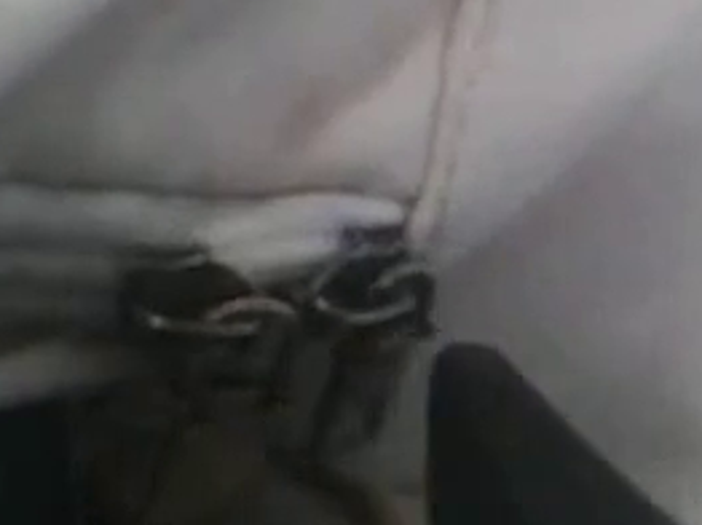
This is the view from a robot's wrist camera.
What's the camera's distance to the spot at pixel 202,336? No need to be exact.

11 centimeters

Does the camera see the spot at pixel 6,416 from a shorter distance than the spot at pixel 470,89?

yes

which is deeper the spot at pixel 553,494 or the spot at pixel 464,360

the spot at pixel 464,360

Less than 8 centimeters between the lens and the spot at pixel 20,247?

no

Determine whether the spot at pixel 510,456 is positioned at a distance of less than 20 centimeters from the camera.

yes

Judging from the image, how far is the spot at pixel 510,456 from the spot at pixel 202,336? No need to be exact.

3 centimeters

